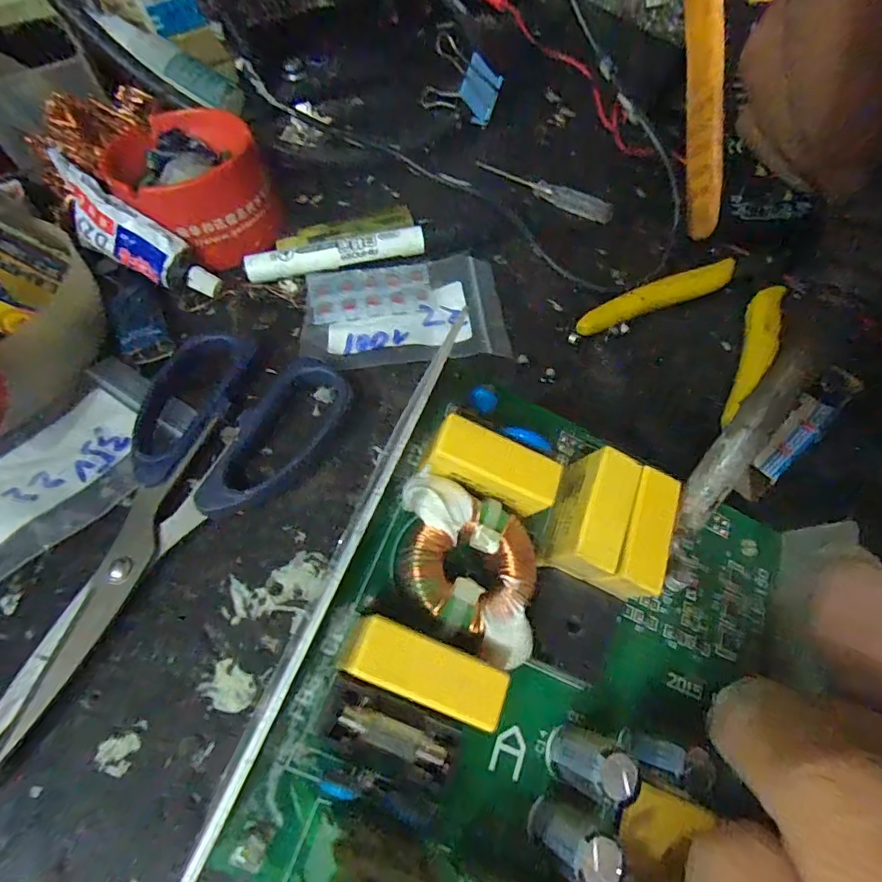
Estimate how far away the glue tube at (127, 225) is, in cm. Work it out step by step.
Opposite edges: (47, 158), (221, 282)
True span across the view ≈ 11.0 cm
Span in the image = sqrt((221 - 47)^2 + (282 - 158)^2) = 214 px
Focal length ≈ 500 px
Depth = focal length * true span / span in the image = 500 * 11.0 / 214 = 25.7 cm
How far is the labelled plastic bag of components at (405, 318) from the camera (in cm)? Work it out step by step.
Opposite edges: (299, 338), (506, 325)
True span across the view ≈ 10.3 cm
Span in the image = sqrt((506 - 299)^2 + (338 - 325)^2) = 207 px
Depth = focal length * true span / span in the image = 500 * 10.3 / 207 = 24.9 cm
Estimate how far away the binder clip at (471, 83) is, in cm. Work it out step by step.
Opposite edges: (453, 23), (424, 108)
True span across the view ≈ 6.2 cm
Span in the image = sqrt((453 - 424)^2 + (108 - 23)^2) = 90 px
Depth = focal length * true span / span in the image = 500 * 6.2 / 90 = 34.4 cm
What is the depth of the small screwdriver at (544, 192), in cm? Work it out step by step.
Opposite edges: (477, 166), (612, 216)
True span across the view ≈ 8.6 cm
Span in the image = sqrt((612 - 477)^2 + (216 - 166)^2) = 144 px
Depth = focal length * true span / span in the image = 500 * 8.6 / 144 = 29.9 cm
